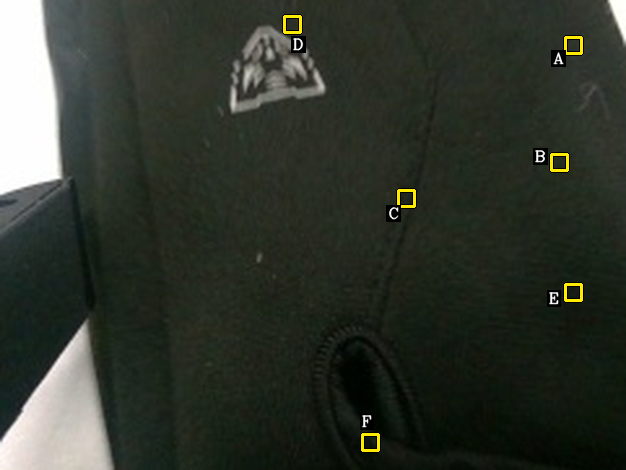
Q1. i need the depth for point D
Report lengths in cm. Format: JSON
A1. {"estimate_cm": 10.5}

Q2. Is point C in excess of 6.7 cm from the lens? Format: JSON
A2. {"estimate": true}

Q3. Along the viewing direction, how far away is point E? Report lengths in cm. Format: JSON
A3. {"estimate_cm": 8.2}

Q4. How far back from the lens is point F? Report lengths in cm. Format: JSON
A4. {"estimate_cm": 7.6}

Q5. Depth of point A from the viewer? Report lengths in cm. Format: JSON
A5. {"estimate_cm": 9.9}

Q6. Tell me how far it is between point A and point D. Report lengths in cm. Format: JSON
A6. {"estimate_cm": 5.2}

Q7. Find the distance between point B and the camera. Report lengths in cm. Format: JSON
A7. {"estimate_cm": 8.9}

